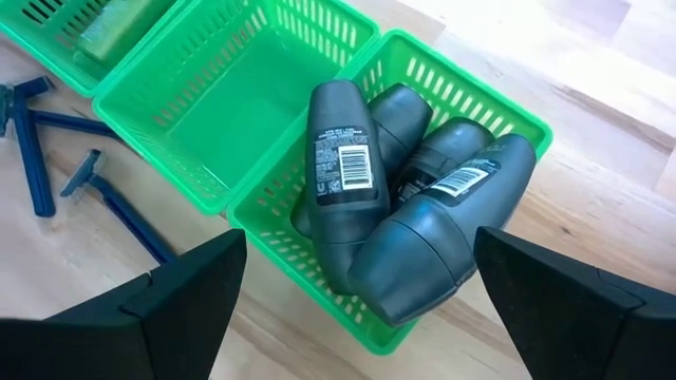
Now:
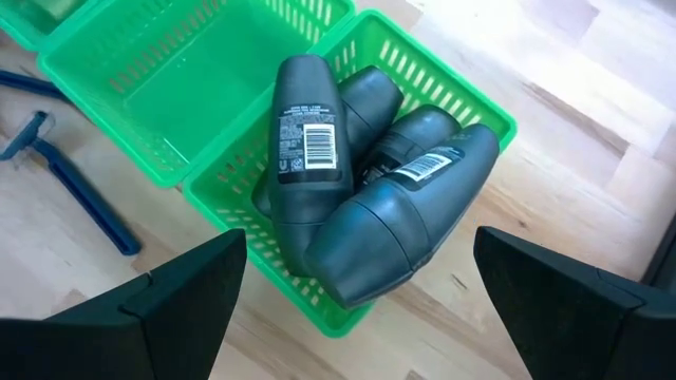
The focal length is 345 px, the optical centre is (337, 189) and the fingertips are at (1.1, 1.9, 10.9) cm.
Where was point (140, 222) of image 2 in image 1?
[186, 247]
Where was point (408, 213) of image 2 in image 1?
[448, 229]
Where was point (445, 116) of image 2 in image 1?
[476, 128]
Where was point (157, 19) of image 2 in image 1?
[194, 56]
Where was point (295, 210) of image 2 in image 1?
[335, 230]
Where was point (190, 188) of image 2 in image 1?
[234, 214]
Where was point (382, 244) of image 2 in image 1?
[424, 260]
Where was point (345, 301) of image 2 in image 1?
[392, 319]
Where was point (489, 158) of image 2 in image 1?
[526, 168]
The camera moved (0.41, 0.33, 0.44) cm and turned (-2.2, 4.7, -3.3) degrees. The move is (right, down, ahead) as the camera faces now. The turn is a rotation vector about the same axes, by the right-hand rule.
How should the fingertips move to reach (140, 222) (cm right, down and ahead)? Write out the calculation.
Same point in image 1: (186, 247)
Lens distortion: small
Corrected for the turn = (186, 247) rotated by (2.2, -4.7, 3.3) degrees = (149, 226)
Shift in x = 149 - 140 = 9 px, too small to triangulate
Estimated depth ≈ 22.8 cm
Right of the camera ≈ -13.2 cm
Down from the camera ≈ 2.2 cm
From the fingertips = (right, down, depth) - fingertips = (-13.2, 2.2, 22.8) - (1.1, 1.9, 10.9) = (-14.3, 0.3, 11.9) cm
Between the fingers? no
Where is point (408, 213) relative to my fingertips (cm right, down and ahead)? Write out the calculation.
Same point in image 1: (448, 229)
Lens distortion: small
Corrected for the turn = (448, 229) rotated by (2.2, -4.7, 3.3) degrees = (415, 220)
Shift in x = 415 - 408 = 7 px, too small to triangulate
Estimated depth ≈ 14.0 cm
Right of the camera = (x - centre x) · depth / focal length = (408 - 337) · 14.0 / 345 = 2.9 cm
Down from the camera = (y - centre y) · depth / focal length = (213 - 189) · 14.0 / 345 = 1.0 cm
From the fingertips = (right, down, depth) - fingertips = (2.9, 1.0, 14.0) - (1.1, 1.9, 10.9) = (1.8, -0.9, 3.1) cm
Between the fingers? no
